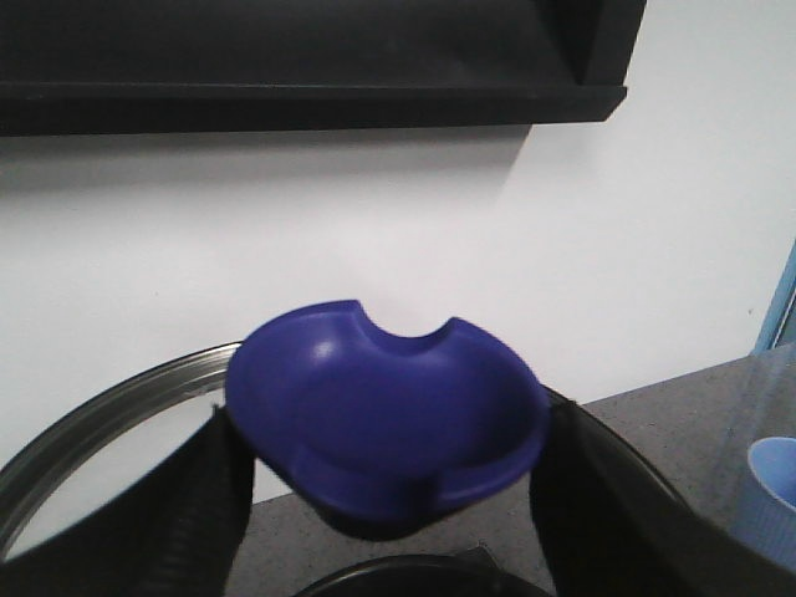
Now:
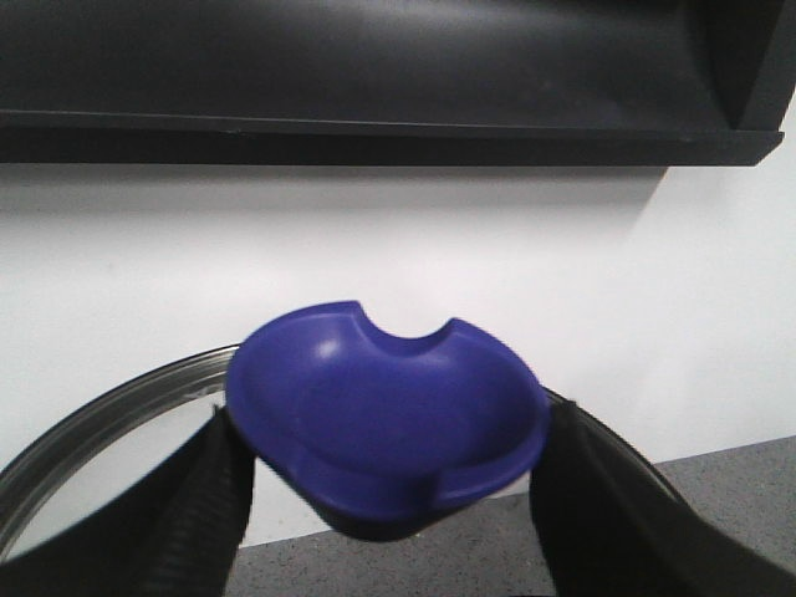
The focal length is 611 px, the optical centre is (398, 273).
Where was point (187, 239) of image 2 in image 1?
[14, 223]
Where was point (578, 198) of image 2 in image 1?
[445, 161]
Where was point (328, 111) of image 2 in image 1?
[148, 73]
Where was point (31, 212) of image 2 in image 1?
out of view
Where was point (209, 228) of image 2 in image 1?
[39, 209]
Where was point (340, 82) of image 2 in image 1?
[159, 42]
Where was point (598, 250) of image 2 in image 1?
[470, 212]
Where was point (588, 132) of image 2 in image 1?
[436, 91]
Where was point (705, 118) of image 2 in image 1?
[553, 75]
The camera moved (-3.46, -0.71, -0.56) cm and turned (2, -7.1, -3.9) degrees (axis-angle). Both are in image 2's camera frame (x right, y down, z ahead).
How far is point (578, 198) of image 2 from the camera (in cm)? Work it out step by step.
In image 1: (445, 161)
Lens distortion: small
Corrected for the turn = (445, 161) rotated by (-2, 7.1, 3.9) degrees = (529, 187)
Disparity in x = 529 − 578 = -49 px
Pixels from centre = 529 − 398 = 131 px
Depth = (focal length × move right − pixels from centre × move ahead) ÷ disparity = (611 × (-3.46) − 131 × (-0.56)) ÷ (-49) = (-2114.06 − (-73.36)) ÷ (-49) = -2040.7 ÷ (-49) = 41.6 cm
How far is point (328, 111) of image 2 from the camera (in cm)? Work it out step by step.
In image 1: (148, 73)
Lens distortion: small
Corrected for the turn = (148, 73) rotated by (-2, 7.1, 3.9) degrees = (247, 91)
Disparity in x = 247 − 328 = -81 px
Pixels from centre = 247 − 398 = -151 px
Depth = (focal length × move right − pixels from centre × move ahead) ÷ disparity = (611 × (-3.46) − (-151) × (-0.56)) ÷ (-81) = (-2114.06 − 84.56) ÷ (-81) = -2198.62 ÷ (-81) = 27.1 cm
